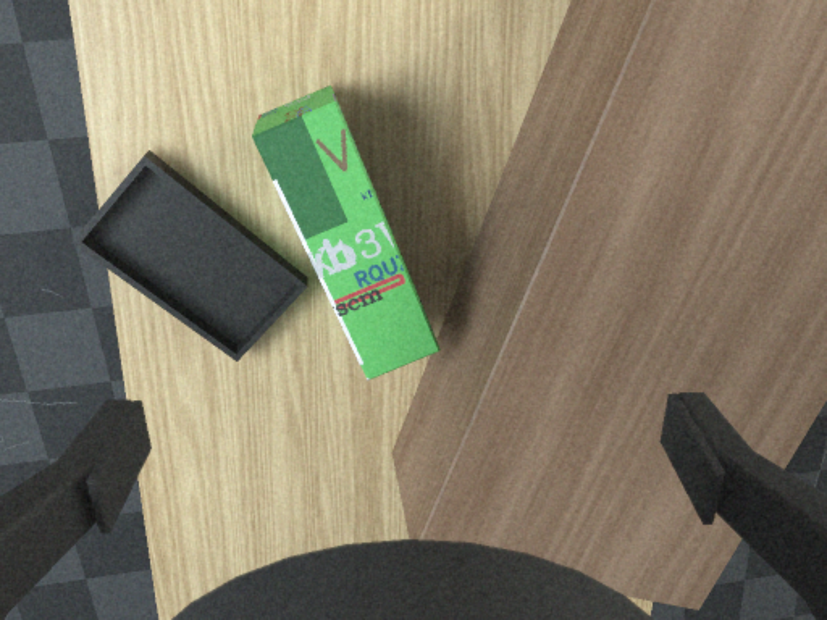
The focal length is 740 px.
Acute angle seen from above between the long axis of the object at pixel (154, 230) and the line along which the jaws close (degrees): 44 degrees
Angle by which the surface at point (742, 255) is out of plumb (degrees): 90 degrees
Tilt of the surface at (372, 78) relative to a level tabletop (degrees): 0 degrees
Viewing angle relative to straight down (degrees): 24 degrees
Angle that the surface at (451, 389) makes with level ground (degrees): 90 degrees
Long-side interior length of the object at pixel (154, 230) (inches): 2.7 inches
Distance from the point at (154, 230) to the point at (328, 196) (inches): 3.1 inches
